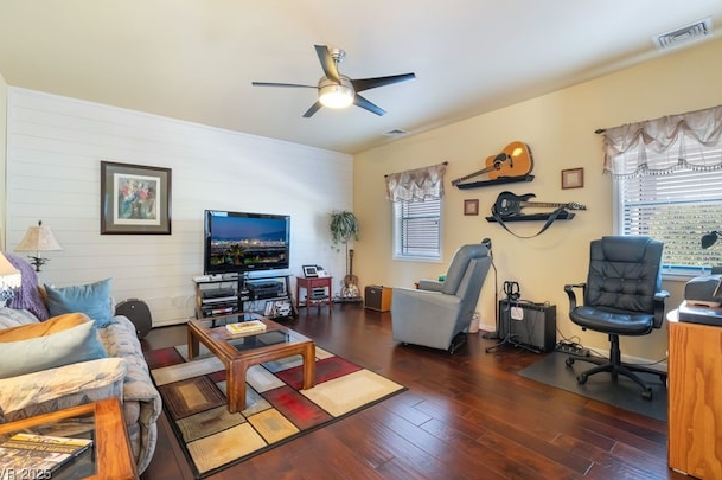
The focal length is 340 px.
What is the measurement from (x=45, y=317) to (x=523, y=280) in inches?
174

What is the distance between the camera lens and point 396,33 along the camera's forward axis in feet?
8.24

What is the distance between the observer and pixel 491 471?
1.71 metres

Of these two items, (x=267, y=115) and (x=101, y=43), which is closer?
(x=101, y=43)

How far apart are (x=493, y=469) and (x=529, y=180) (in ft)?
9.93

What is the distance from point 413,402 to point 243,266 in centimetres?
302

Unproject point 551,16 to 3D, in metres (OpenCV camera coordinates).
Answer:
(1.32, -1.55, 2.31)

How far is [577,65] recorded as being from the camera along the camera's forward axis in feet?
9.83

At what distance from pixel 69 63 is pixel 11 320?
7.60 ft

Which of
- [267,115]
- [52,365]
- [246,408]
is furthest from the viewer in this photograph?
[267,115]

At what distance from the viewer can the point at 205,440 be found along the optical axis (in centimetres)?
195

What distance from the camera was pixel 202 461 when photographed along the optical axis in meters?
1.78

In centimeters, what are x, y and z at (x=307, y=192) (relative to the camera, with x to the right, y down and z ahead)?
(-89, -80, 565)

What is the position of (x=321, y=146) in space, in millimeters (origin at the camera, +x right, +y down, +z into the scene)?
(-652, -1566, 5623)

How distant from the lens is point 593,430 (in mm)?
2038

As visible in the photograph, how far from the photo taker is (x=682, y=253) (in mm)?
2847

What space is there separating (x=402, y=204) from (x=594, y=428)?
12.6 ft

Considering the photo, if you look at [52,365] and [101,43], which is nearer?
[52,365]

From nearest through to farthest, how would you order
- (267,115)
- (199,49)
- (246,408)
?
1. (246,408)
2. (199,49)
3. (267,115)

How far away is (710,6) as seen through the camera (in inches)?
87.7

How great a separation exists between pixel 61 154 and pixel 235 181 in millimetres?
1878

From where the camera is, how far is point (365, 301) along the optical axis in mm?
5360

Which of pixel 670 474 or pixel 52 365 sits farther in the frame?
pixel 670 474
